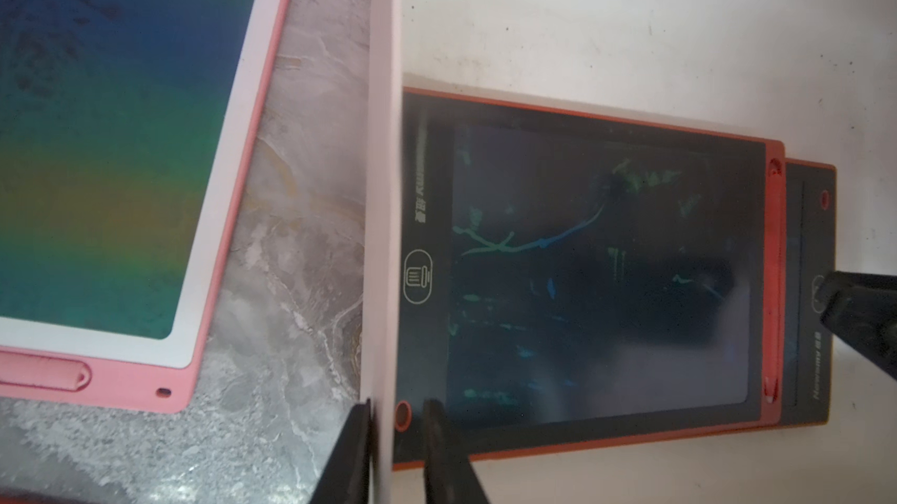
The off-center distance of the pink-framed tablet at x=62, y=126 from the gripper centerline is 4.6in left.
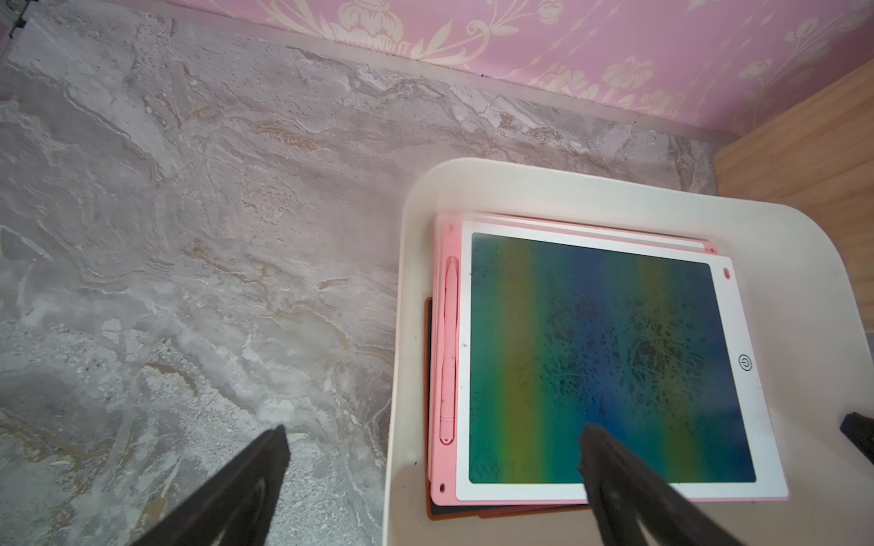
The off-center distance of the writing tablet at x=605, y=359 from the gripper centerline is 5.7in right.
